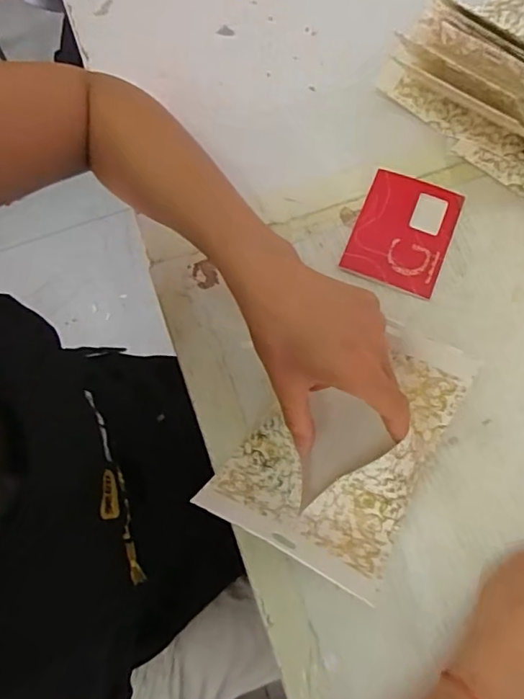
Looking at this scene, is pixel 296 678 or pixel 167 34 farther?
pixel 167 34

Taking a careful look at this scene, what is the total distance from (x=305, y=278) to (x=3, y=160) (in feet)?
0.65

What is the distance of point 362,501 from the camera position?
1.228 feet

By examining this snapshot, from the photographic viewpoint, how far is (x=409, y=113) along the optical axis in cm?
50.4

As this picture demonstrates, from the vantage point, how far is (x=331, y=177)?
49.3 cm

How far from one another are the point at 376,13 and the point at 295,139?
6.36 inches

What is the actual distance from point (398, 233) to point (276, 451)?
0.21m

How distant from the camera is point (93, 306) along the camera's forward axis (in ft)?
4.25

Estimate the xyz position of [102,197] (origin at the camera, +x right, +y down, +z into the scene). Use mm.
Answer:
(-406, -385, 1393)

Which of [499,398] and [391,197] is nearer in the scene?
[499,398]

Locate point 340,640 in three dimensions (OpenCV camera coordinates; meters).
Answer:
(0.054, 0.200, 0.376)

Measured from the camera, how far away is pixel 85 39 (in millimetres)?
555

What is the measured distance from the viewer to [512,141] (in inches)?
19.01

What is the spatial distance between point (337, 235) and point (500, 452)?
219 millimetres

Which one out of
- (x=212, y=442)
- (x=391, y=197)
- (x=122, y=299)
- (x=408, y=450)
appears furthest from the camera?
(x=122, y=299)

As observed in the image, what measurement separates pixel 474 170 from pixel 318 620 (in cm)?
39.1

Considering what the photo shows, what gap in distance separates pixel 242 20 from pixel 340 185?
8.57 inches

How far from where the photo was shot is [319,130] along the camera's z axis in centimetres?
51.5

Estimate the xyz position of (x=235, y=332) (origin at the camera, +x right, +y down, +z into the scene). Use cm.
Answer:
(-2.2, -1.4, 44.7)

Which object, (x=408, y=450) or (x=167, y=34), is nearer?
(x=408, y=450)

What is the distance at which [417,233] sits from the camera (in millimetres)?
463

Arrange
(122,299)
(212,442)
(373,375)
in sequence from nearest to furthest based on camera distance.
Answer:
(373,375) < (212,442) < (122,299)

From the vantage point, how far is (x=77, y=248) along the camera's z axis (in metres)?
1.35
